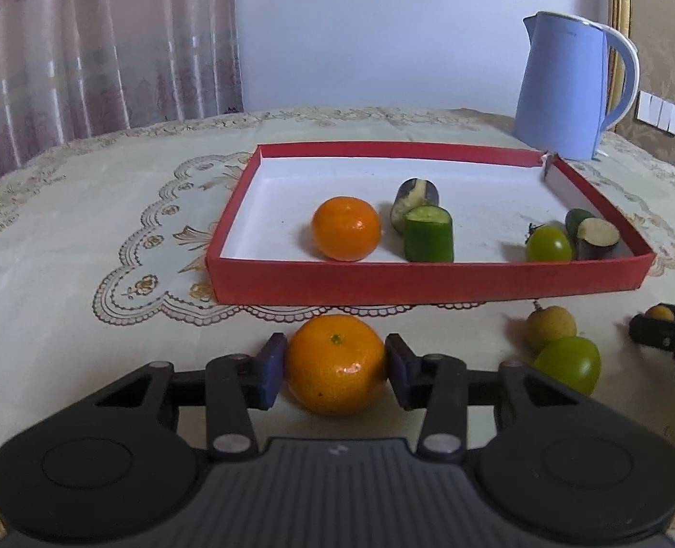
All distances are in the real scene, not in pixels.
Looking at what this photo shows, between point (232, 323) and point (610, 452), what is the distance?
183 millimetres

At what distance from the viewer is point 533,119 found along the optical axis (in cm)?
46.3

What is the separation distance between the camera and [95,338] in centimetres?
17.7

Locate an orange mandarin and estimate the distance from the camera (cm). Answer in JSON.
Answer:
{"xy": [336, 363], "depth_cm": 13.3}

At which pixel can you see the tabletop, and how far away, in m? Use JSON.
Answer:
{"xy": [60, 248], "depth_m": 0.249}

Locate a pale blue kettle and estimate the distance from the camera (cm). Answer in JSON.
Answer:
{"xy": [566, 89], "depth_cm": 40.5}

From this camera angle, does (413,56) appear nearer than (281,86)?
Yes

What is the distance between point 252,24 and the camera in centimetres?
102.2

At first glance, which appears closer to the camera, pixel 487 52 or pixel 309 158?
pixel 309 158

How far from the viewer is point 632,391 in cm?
14.4

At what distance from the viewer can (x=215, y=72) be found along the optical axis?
1115mm

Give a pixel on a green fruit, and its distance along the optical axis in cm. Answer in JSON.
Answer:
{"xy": [549, 244], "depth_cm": 21.2}

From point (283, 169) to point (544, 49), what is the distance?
0.444 m

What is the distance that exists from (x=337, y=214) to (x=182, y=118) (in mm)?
1102

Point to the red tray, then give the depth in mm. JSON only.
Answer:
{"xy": [424, 280], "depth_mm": 192}

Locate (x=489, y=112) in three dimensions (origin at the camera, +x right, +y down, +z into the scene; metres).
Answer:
(0.499, -0.522, 1.007)

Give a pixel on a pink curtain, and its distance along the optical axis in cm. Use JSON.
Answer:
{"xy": [98, 46], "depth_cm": 62.5}

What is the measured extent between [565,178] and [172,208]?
15.56 inches

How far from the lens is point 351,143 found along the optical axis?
332 mm

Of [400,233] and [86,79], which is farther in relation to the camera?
[86,79]

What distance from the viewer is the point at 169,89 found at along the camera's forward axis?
94.0 centimetres

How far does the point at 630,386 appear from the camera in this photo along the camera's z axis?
0.483 feet

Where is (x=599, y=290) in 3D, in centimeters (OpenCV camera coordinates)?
(18.7, 1.5, 20.6)
